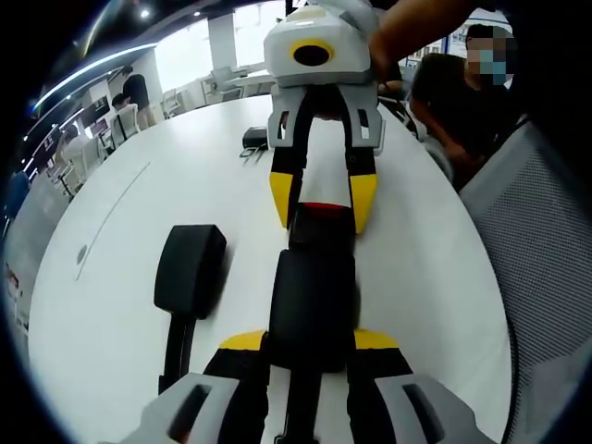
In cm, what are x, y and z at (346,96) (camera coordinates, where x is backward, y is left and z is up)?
(-12.8, -3.4, 11.4)

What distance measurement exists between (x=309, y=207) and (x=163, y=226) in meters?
0.17

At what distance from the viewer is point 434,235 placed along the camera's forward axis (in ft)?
0.55

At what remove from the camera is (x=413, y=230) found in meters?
0.17

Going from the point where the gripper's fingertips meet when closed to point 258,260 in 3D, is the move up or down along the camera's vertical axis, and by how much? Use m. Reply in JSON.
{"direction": "up", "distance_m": 0.039}

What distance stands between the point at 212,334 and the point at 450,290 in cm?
19.5

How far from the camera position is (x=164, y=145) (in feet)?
1.14

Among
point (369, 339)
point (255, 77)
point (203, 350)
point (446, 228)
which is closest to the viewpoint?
point (369, 339)

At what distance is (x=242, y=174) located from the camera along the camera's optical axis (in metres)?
0.23

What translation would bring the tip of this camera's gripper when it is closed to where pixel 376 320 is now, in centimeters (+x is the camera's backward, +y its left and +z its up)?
(-0.8, -4.7, -0.1)

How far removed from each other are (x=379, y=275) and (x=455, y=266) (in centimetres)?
8.3

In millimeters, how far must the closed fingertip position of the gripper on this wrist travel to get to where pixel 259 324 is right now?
37

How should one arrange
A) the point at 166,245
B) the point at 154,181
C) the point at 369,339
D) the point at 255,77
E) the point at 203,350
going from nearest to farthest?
the point at 369,339 → the point at 203,350 → the point at 166,245 → the point at 154,181 → the point at 255,77

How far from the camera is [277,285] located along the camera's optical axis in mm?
113

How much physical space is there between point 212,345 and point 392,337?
12.8cm

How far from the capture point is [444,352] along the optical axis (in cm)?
10.1

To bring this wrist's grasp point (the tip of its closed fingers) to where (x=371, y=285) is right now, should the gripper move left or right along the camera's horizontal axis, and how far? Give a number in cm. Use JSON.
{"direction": "right", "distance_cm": 4.7}

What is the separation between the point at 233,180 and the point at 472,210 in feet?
1.07

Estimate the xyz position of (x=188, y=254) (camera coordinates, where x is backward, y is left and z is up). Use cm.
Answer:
(-12.7, 8.7, -1.4)

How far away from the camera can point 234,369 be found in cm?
6.3

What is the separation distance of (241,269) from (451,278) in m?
0.18

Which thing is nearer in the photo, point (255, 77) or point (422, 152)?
point (422, 152)

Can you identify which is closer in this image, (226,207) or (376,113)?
(376,113)

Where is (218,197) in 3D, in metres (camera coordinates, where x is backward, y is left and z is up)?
(-0.206, 0.099, 0.045)

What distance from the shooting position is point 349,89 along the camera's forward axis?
0.410 feet

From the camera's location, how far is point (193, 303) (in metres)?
0.11

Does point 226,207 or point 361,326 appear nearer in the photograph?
point 361,326
